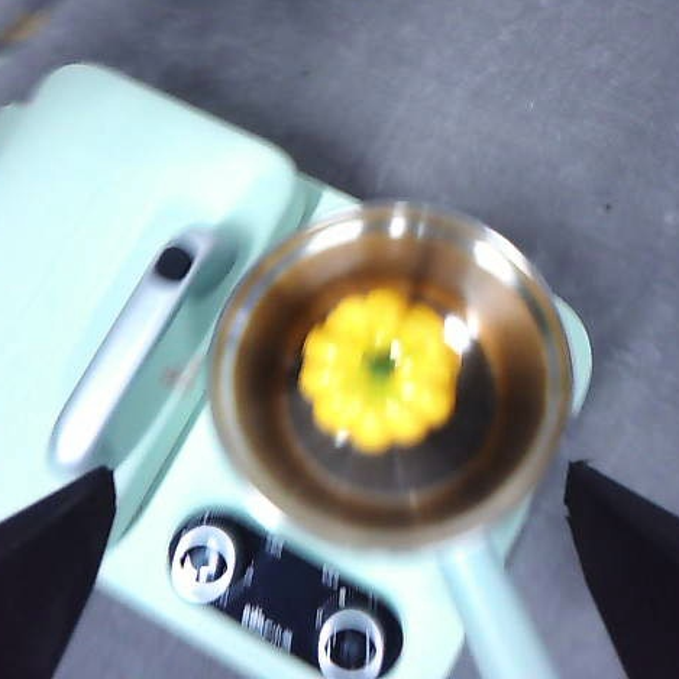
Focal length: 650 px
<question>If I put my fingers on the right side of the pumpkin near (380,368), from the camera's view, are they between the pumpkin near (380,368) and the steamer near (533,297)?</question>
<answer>Yes.</answer>
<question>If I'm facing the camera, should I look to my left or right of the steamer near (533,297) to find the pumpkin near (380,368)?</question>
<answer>Right.</answer>
